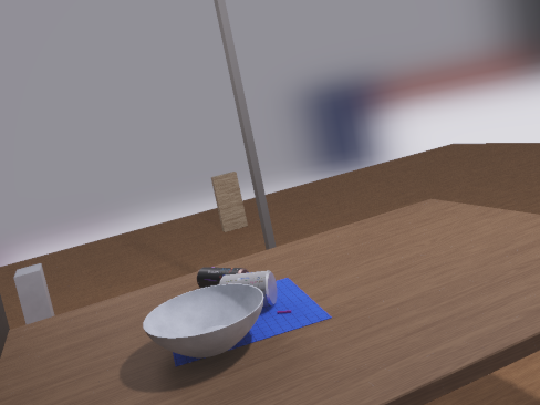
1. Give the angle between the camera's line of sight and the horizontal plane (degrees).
11 deg.
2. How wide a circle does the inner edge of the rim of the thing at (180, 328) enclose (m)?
0.225m.
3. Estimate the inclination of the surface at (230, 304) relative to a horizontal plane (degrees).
47 deg.
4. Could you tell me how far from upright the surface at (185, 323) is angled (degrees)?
48 deg.
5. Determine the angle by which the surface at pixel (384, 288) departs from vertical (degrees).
90 deg.
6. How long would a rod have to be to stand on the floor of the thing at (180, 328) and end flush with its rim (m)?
0.064m.
